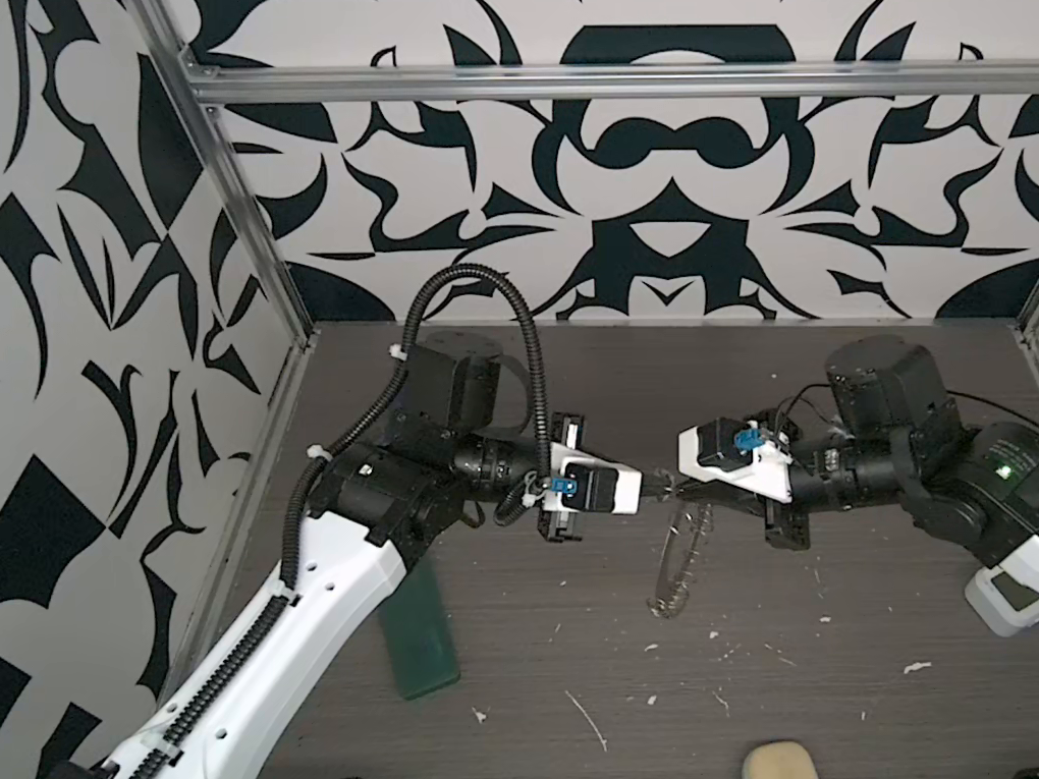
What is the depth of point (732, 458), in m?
0.521
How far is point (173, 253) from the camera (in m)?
0.956
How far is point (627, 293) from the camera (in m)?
1.228
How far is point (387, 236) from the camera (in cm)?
114.5
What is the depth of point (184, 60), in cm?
91.5
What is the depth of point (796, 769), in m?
0.783
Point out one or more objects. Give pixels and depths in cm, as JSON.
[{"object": "green plastic card", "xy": [423, 644], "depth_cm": 88.1}]
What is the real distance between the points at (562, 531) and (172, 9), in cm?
78.6
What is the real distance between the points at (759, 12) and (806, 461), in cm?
60.3
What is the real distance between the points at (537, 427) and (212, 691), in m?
0.238
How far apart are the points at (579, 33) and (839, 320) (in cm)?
61.3
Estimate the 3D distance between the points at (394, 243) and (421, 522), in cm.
73.6
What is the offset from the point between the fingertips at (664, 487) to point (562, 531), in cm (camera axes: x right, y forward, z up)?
-8.0, -5.5, -2.7
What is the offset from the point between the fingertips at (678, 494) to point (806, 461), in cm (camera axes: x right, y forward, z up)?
8.9, -8.2, 3.4
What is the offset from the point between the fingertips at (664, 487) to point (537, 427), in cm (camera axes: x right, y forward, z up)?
-9.0, -12.8, 5.4
